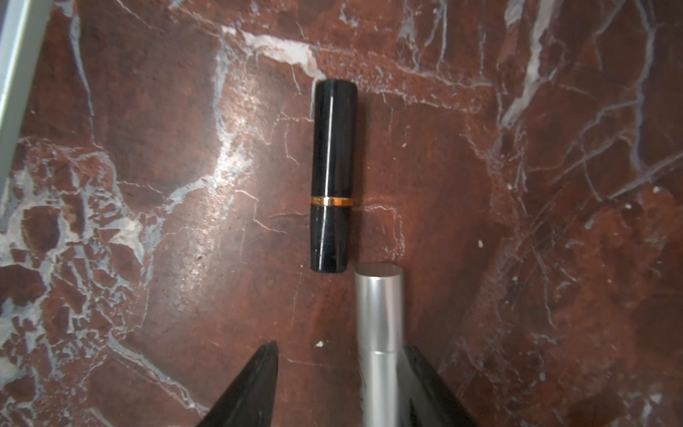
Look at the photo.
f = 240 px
1. From where this photo was taken, how far away is the black lipstick near [332, 174]? Tell me briefly.
Looks like 0.106 metres.
2. From where this photo was taken, how far away is the spot at pixel [179, 225]? Tell me briefly.
Looks like 0.124 metres.
3. From where this photo was taken, how far away is the spot at pixel [203, 201]? Tell me briefly.
Looks like 0.124 metres.
4. From where this photo was taken, how far away is the silver lipstick near [380, 335]? Tell me briefly.
Looks like 0.109 metres.
5. From where this photo was taken, how far away is the spot at pixel [543, 166]? Tell me briefly.
Looks like 0.127 metres.
6. From where this photo was taken, how far away is the spot at pixel [539, 139]? Tell me briefly.
Looks like 0.126 metres.
7. I'd like to know which is nearer the camera: the spot at pixel [326, 111] or the spot at pixel [527, 348]. Tell me briefly.
Should be the spot at pixel [326, 111].
8. What depth would a depth sensor at the camera report for the spot at pixel [386, 262]? Tell me briefly.
Somewhere near 0.128 metres.
